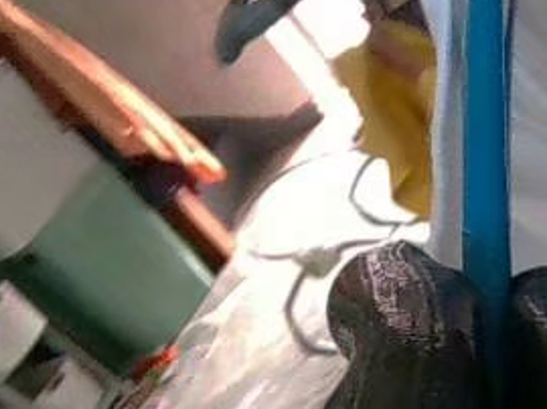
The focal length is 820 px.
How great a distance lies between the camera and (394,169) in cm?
80.2

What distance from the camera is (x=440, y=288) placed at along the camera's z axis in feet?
0.267

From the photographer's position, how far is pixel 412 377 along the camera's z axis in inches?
2.64

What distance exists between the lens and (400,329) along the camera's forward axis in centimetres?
7.5

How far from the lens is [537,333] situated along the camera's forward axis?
0.246ft

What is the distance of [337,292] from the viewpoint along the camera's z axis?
0.090 meters
